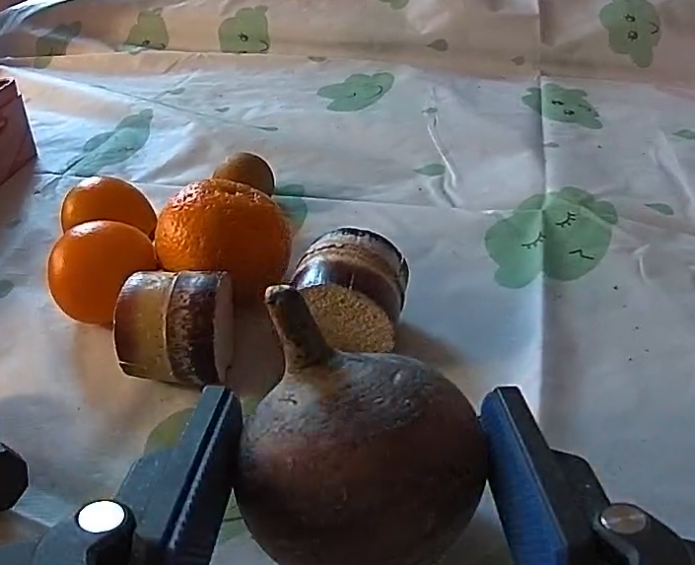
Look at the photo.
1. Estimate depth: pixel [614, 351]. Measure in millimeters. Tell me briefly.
Pixel [614, 351] has a depth from the camera of 170 mm.
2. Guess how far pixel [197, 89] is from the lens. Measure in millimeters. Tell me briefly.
The z-distance from the camera to pixel [197, 89] is 381 mm.
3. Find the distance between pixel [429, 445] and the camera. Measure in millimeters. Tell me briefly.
In this image, the depth of pixel [429, 445] is roughly 97 mm.
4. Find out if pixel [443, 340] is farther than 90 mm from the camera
yes
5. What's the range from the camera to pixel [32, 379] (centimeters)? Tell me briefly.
Pixel [32, 379] sits 17.5 cm from the camera.
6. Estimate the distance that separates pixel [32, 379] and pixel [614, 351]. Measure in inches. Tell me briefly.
A straight line from pixel [32, 379] to pixel [614, 351] would be 7.2 in long.
